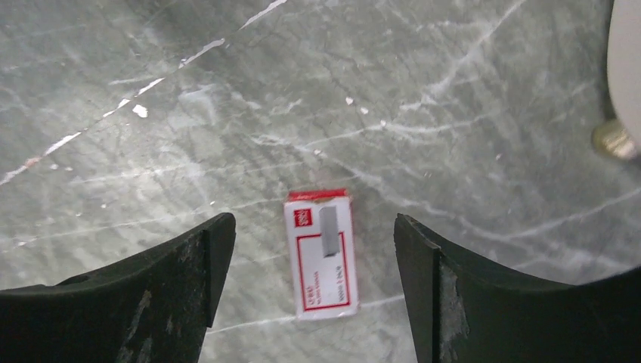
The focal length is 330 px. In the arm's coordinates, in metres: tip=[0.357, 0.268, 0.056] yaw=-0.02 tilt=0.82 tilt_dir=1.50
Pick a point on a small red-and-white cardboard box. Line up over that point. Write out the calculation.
Small red-and-white cardboard box: pixel (319, 208)
Spot straight below the gripper: (313, 209)
Offset right in the picture: about 0.004 m
Offset up in the picture: about 0.001 m
Picture right, in the arm's axes = (cos(yaw), sin(yaw)) = (cos(-0.02), sin(-0.02)) = (1.000, -0.020)
Picture up, in the arm's axes = (-sin(yaw), cos(yaw)) = (0.020, 1.000)
Move = offset right * picture right + offset up * picture up = 0.004 * (1.000, -0.020) + 0.001 * (0.020, 1.000) = (0.004, 0.001) m
Target = tip + move = (0.357, 0.268) + (0.004, 0.001) = (0.361, 0.269) m
Distance to move = sqrt(0.004^2 + 0.001^2) = 0.004 m
Lined up to begin with (within 0.02 m)? 0.004 < 0.02, so yes
